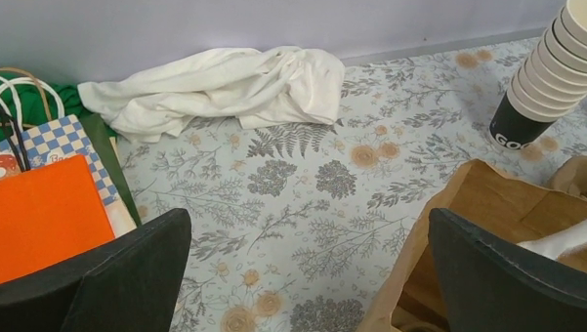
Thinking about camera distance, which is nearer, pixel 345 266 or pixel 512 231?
pixel 512 231

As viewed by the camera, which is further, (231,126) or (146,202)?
(231,126)

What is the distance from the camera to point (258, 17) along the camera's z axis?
618 mm

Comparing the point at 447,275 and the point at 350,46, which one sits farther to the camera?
the point at 350,46

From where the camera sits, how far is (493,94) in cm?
69.3

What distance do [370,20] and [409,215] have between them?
327 mm

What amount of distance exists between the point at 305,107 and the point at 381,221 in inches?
7.77

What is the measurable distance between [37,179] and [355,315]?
0.401 meters

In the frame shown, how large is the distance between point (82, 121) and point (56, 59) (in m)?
0.113

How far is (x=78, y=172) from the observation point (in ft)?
1.657

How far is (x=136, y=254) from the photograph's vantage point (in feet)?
0.344

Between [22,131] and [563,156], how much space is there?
75.5 cm

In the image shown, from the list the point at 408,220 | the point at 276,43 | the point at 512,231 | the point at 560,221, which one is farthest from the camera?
the point at 276,43

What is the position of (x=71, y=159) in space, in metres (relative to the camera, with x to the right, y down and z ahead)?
(-0.260, -0.008, 0.507)

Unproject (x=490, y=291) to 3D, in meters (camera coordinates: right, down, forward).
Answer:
(0.046, 0.029, 0.095)

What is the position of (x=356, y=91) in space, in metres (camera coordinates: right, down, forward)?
(0.106, -0.124, 0.688)

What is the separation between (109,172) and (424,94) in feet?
1.613

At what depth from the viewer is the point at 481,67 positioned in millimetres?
726

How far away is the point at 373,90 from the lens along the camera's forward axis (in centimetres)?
69.1

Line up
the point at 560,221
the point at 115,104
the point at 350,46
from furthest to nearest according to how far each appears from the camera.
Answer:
the point at 350,46
the point at 115,104
the point at 560,221

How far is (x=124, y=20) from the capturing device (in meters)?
0.571

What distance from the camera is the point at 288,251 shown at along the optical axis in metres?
0.541

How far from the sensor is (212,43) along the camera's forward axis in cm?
63.9
